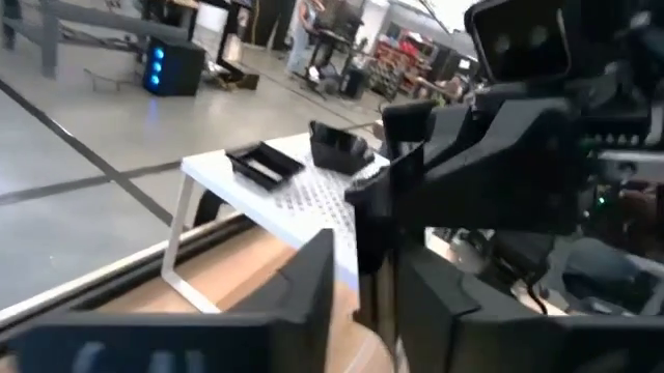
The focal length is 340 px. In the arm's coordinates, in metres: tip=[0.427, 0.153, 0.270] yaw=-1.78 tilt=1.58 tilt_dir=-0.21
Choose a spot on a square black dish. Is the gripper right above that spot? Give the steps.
Square black dish: pixel (259, 161)
Spot straight below the gripper: (365, 247)
Error right in the image ≈ -0.067 m
Error up in the image ≈ 0.233 m
Image right, in the arm's axes = (cos(yaw), sin(yaw)) = (cos(-1.78), sin(-1.78)) = (-0.208, -0.978)
Image up, in the arm's axes = (-sin(yaw), cos(yaw)) = (0.978, -0.208)
Move = error right · image right + error up · image up = -0.067 · (-0.208, -0.978) + 0.233 · (0.978, -0.208) = (0.242, 0.017) m
Goal = tip + move = (0.427, 0.153) + (0.242, 0.017) = (0.669, 0.170) m
Length of the move = √(0.242² + 0.017²) = 0.243 m
Lined up (within 0.02 m)? 0.243 ≥ 0.02, so no
